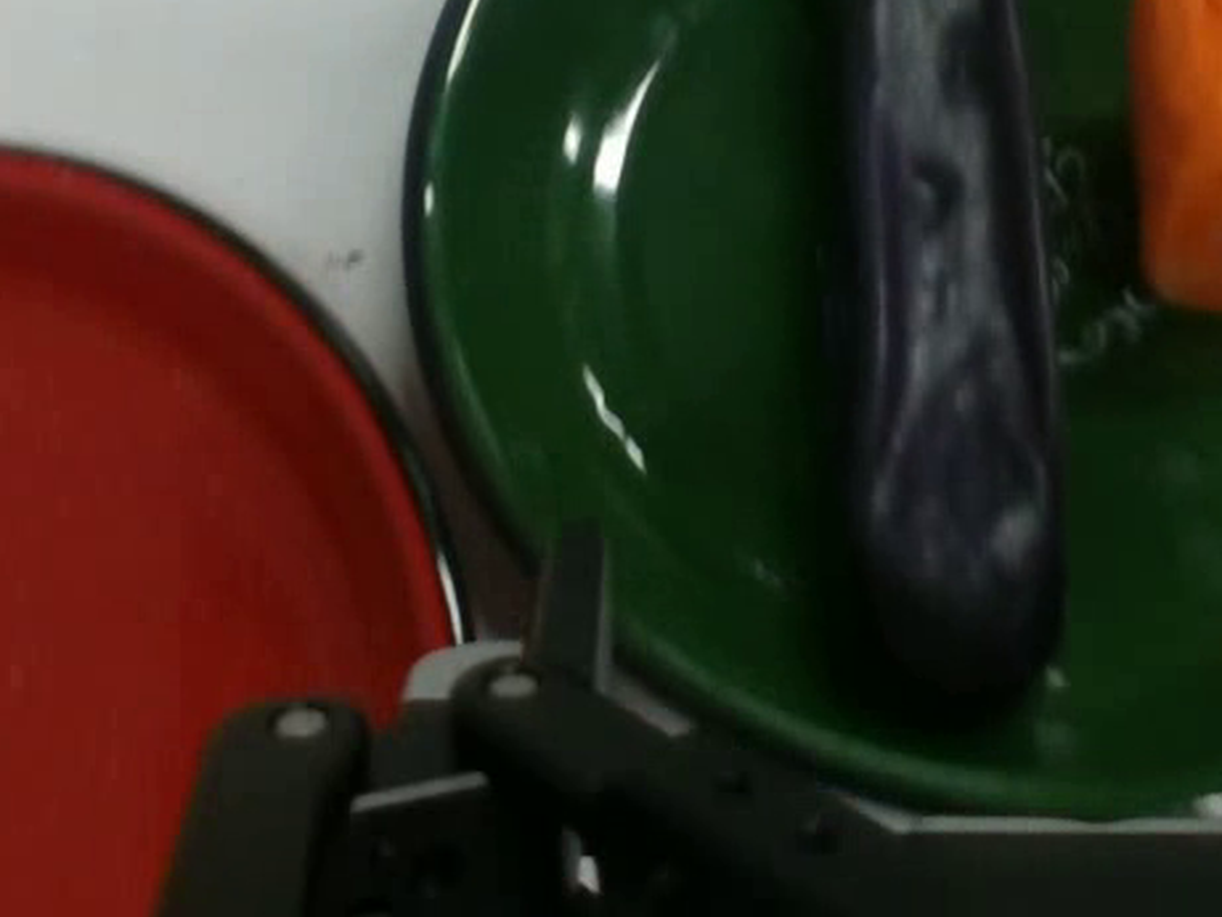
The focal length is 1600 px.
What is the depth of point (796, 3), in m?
0.319
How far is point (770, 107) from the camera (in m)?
0.313
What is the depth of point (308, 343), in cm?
28.1
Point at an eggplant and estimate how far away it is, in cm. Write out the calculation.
Position in the image: (937, 215)
Endpoints: (847, 180), (1038, 167)
Size in the image = sqrt((1038 - 847)^2 + (180 - 167)^2) = 191 px
True size: about 3.1 cm
Depth = focal length * true size / size in the image = 1600 * 3.1 / 191 = 26.0 cm
